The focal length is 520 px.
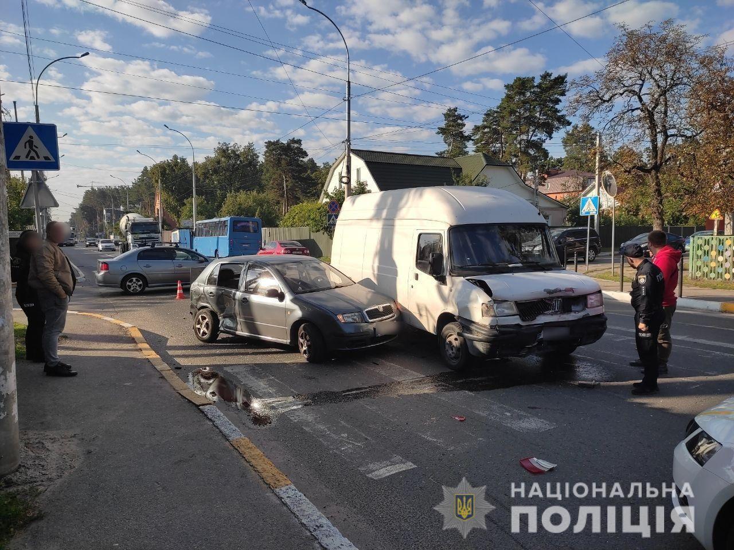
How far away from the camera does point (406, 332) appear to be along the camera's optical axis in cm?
920

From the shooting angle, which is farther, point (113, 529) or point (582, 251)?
point (582, 251)

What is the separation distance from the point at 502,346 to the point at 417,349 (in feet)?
7.66

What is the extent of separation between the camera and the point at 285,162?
223ft

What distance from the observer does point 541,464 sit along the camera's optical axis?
4203 mm

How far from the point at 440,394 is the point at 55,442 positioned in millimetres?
3934

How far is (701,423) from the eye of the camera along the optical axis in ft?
10.0

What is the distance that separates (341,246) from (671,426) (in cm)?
671

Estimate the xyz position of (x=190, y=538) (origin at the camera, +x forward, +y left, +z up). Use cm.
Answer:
(324, 110, -164)

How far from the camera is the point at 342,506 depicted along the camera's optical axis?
3.65 metres

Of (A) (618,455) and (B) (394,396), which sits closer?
(A) (618,455)

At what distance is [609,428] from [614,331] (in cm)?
531

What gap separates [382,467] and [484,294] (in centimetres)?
287

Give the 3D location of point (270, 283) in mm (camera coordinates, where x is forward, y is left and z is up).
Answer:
(8195, 1507, -139)

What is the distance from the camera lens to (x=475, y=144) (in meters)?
54.9

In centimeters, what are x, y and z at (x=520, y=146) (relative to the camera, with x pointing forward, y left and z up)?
(4841, -1427, 1187)

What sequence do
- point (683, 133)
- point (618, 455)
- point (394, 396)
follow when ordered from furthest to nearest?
point (683, 133), point (394, 396), point (618, 455)

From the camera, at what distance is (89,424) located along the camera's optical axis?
513 cm

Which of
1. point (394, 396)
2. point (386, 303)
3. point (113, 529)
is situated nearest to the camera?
point (113, 529)

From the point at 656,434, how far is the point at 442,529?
8.62 ft

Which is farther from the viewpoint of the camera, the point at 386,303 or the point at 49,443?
the point at 386,303

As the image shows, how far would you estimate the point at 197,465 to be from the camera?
425 centimetres

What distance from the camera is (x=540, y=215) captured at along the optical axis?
7.96m
